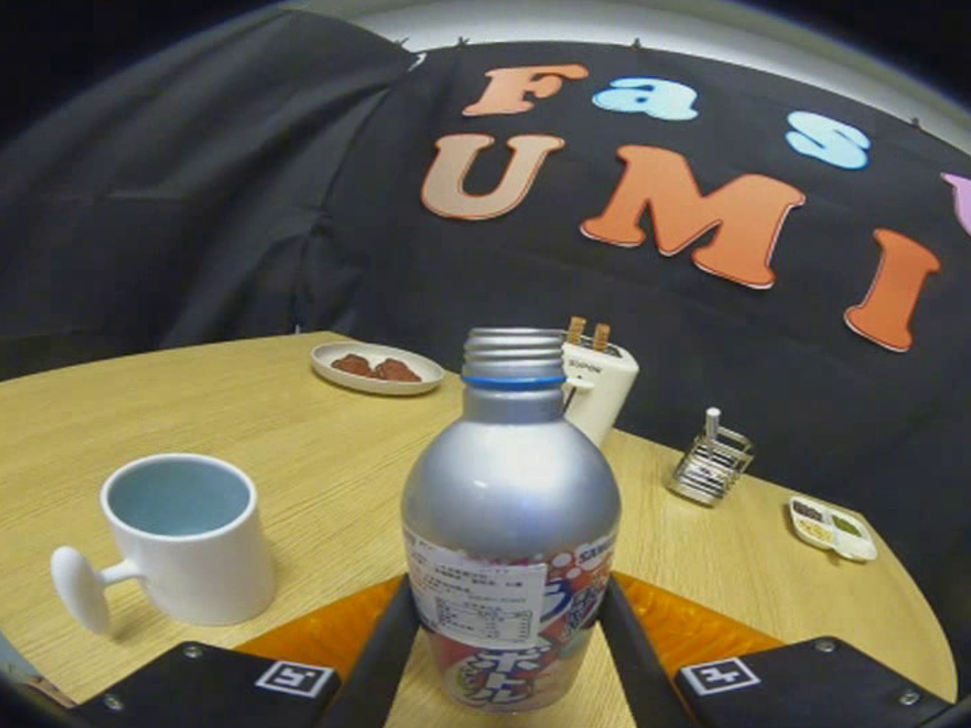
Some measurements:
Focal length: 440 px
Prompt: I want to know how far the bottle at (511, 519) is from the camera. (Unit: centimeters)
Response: About 10.6 centimeters.

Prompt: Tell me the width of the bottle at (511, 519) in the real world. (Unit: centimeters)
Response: About 6.1 centimeters.

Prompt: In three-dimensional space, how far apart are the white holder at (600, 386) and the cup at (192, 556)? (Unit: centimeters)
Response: About 46.5 centimeters.

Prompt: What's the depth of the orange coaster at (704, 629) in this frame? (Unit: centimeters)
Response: About 10.0 centimeters.

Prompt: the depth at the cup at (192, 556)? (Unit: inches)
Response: About 5.4 inches.

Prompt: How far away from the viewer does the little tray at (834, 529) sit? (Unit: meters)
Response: About 0.466 meters.

